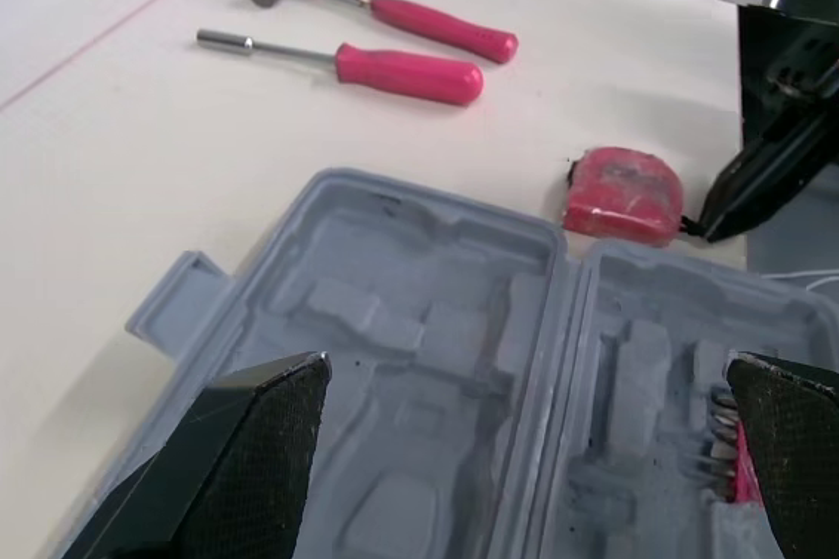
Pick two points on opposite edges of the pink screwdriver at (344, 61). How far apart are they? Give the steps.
Actual size: about 17.4 cm
Edges: (197, 33), (481, 87)
Apparent size = sqrt((481 - 197)^2 + (87 - 33)^2) = 289 px
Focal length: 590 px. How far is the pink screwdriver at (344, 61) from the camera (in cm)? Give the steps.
Depth = focal length * actual size / apparent size = 590 * 17.4 / 289 = 35.5 cm
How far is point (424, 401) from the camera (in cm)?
21.9
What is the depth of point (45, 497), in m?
0.185
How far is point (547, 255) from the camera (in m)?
0.257
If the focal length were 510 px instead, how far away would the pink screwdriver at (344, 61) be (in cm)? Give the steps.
Depth = focal length * actual size / apparent size = 510 * 17.4 / 289 = 30.7 cm
